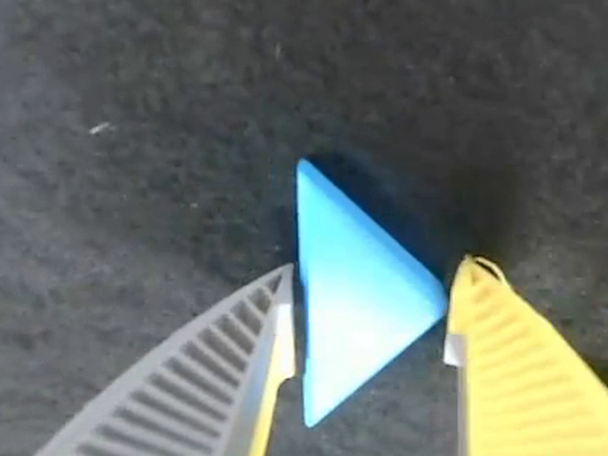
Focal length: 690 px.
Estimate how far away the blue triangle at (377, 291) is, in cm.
10.3
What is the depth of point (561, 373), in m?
0.095
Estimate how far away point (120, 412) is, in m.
0.088
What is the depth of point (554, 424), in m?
0.087
